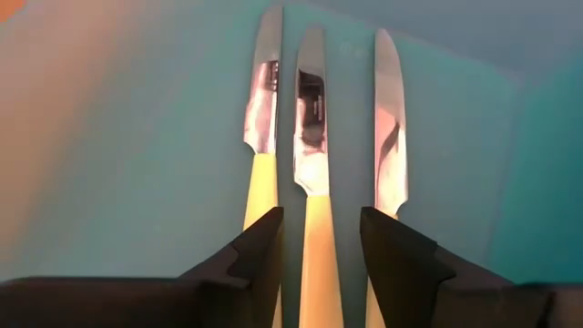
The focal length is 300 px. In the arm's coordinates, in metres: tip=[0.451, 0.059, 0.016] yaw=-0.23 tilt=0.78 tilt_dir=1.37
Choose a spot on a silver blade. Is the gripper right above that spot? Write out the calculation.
Silver blade: pixel (261, 105)
Where the gripper would land: (320, 224)
Gap right in the picture ≈ -0.024 m
Gap up in the picture ≈ 0.055 m
Picture right, in the arm's axes = (cos(yaw), sin(yaw)) = (cos(-0.23), sin(-0.23)) = (0.974, -0.228)
Picture up, in the arm's axes = (-sin(yaw), cos(yaw)) = (0.228, 0.974)
Move = gap right × picture right + gap up × picture up = -0.024 × (0.974, -0.228) + 0.055 × (0.228, 0.974) = (-0.011, 0.059) m
New position = tip + move = (0.451, 0.059) + (-0.011, 0.059) = (0.440, 0.118) m
Length of the move = √((-0.011)² + 0.059²) = 0.060 m
Lined up (within 0.02 m)? 0.060 ≥ 0.02, so no
